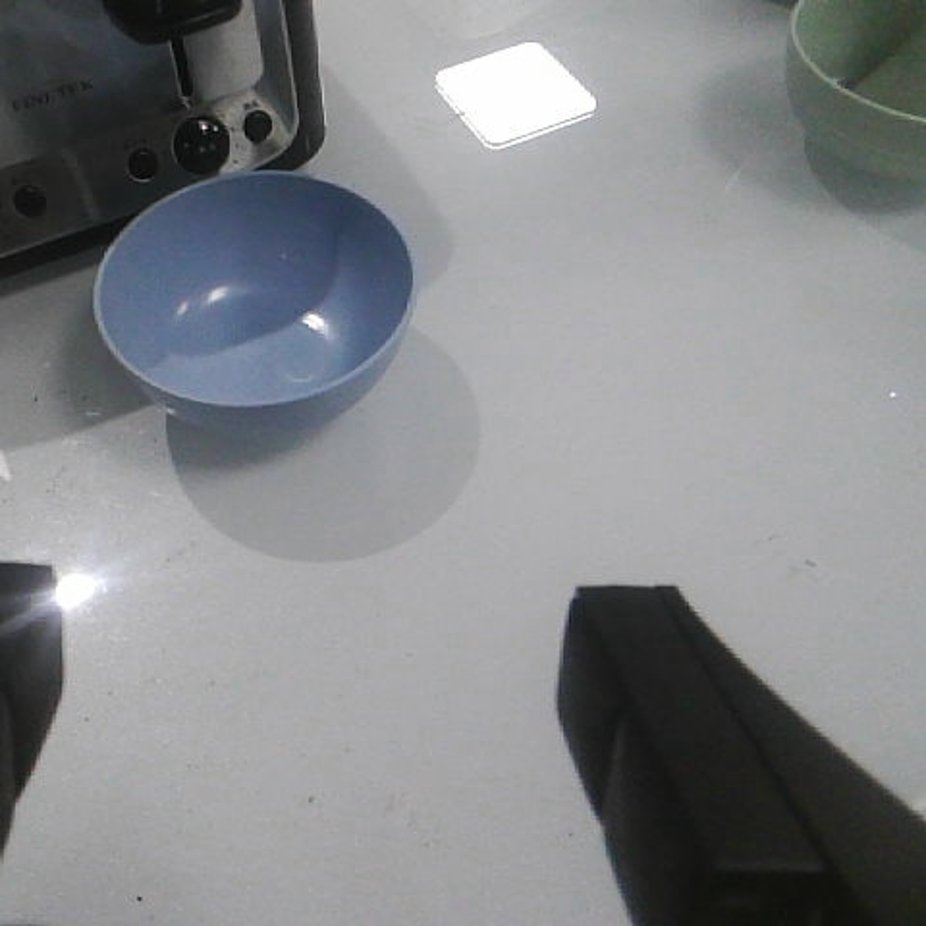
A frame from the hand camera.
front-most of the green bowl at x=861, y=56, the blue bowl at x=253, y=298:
the blue bowl
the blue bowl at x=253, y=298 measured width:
130 mm
